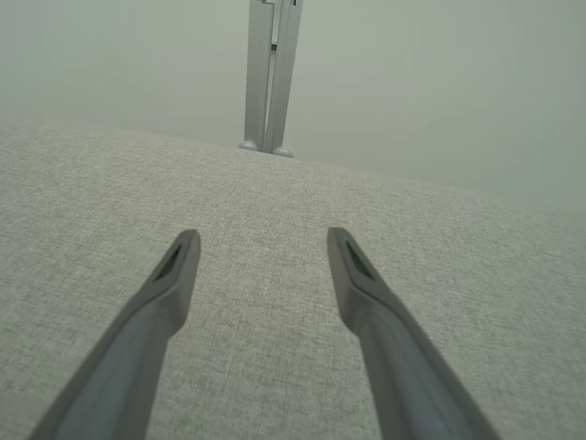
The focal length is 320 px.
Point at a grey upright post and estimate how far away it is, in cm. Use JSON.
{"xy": [271, 66], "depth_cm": 52.4}
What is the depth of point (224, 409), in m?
0.113
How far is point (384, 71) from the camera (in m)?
0.480
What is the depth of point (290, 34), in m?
0.486
